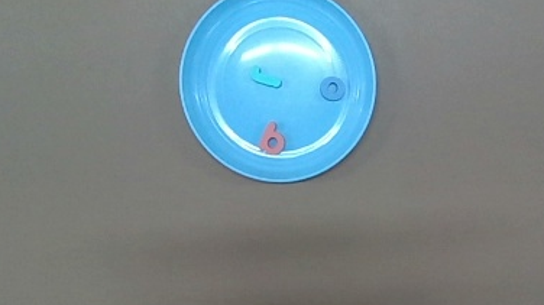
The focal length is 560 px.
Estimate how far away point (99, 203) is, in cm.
60.5
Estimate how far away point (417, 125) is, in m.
0.601
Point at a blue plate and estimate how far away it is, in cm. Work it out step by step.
Location: (278, 68)
Edges: (180, 82), (375, 82)
Size in the image = 375 − 180 = 195 px
Actual size ≈ 19.6 cm
Depth = focal length × actual size / size in the image = 560 × 19.6 / 195 = 56.3 cm
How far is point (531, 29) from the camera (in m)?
0.586
